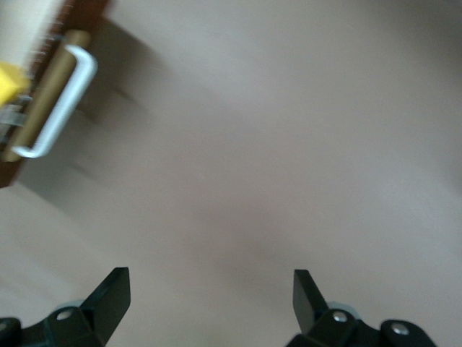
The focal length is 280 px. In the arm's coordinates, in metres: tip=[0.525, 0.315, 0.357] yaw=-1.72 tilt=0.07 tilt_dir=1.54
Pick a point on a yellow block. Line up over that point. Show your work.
Yellow block: at (13, 81)
Where the gripper would land: (237, 183)
Gap right in the picture ~ -0.276 m
Gap up in the picture ~ 0.158 m
Picture right, in the arm's axes = (cos(yaw), sin(yaw)) = (cos(-1.72), sin(-1.72)) = (-0.149, -0.989)
Picture up, in the arm's axes = (-sin(yaw), cos(yaw)) = (0.989, -0.149)
Move = gap right * picture right + gap up * picture up = -0.276 * (-0.149, -0.989) + 0.158 * (0.989, -0.149) = (0.197, 0.249) m
Target = tip + move = (0.525, 0.315) + (0.197, 0.249) = (0.722, 0.564) m
Length of the move = sqrt(0.197**2 + 0.249**2) = 0.318 m
Lined up before moving (within 0.02 m)? 0.318 >= 0.02, so no
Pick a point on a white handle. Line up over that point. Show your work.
White handle: at (84, 72)
Where the gripper would land: (237, 183)
Gap right in the picture ~ -0.187 m
Gap up in the picture ~ 0.168 m
Picture right, in the arm's axes = (cos(yaw), sin(yaw)) = (cos(-1.72), sin(-1.72)) = (-0.149, -0.989)
Picture up, in the arm's axes = (-sin(yaw), cos(yaw)) = (0.989, -0.149)
Move = gap right * picture right + gap up * picture up = -0.187 * (-0.149, -0.989) + 0.168 * (0.989, -0.149) = (0.194, 0.160) m
Target = tip + move = (0.525, 0.315) + (0.194, 0.160) = (0.719, 0.475) m
Length of the move = sqrt(0.194**2 + 0.160**2) = 0.251 m
Lined up before moving (within 0.02 m)? 0.251 >= 0.02, so no
